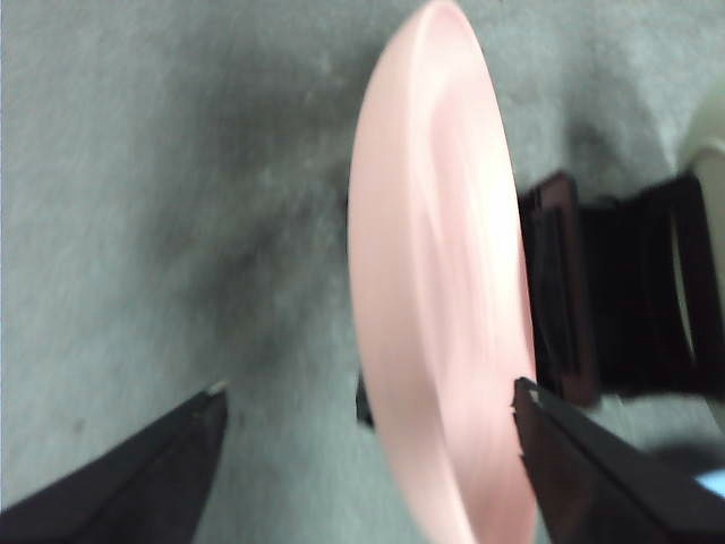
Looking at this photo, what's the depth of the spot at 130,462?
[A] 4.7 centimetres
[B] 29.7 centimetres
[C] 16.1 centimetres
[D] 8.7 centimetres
D
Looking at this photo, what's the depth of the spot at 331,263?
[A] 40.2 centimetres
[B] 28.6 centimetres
B
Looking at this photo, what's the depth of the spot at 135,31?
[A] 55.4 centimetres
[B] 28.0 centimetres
B
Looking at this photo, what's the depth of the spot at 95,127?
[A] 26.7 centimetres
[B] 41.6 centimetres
A
